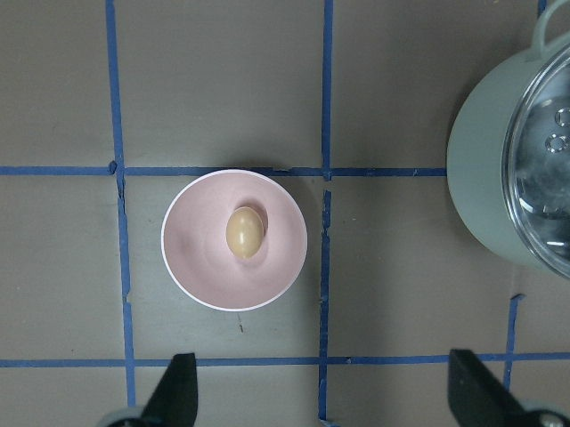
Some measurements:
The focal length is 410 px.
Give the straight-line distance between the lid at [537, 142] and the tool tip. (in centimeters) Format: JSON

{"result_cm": 40.4}

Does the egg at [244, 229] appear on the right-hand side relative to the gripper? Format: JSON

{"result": false}

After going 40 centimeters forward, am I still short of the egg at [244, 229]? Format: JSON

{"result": false}

